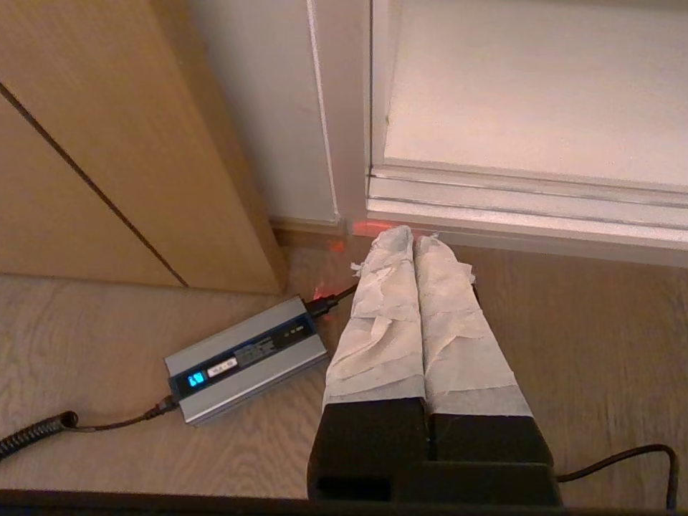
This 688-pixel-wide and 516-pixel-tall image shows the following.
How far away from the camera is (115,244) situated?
63.5cm

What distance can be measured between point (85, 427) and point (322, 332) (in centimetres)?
38.1

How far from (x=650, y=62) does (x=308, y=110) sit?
29.33 inches

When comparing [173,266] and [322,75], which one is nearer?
[322,75]

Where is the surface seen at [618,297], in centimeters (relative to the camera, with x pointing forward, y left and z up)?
(75.3, -45.8, -6.5)

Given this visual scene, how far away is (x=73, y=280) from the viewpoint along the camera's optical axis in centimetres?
80.6

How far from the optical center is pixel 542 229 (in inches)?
29.56

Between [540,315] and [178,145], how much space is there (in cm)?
60.0

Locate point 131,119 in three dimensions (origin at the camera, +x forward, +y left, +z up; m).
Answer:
(0.398, 0.179, 0.117)

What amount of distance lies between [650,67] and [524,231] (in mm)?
446

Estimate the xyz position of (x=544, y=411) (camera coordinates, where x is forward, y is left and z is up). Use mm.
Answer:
(676, -298, -229)

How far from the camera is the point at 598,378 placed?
0.70m

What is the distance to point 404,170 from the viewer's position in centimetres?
79.6

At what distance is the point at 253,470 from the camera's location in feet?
2.25

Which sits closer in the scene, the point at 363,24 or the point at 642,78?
the point at 363,24

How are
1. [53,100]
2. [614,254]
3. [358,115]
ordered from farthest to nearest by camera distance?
[614,254] → [358,115] → [53,100]

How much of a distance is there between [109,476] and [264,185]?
0.48 meters

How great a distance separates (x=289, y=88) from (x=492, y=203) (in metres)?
0.41

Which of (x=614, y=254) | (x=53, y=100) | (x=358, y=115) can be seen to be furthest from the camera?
(x=614, y=254)

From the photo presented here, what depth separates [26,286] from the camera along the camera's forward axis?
80.7cm

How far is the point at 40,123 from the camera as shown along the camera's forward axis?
41.5 cm

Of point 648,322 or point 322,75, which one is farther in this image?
point 648,322

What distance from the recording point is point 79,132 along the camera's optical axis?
42.2cm
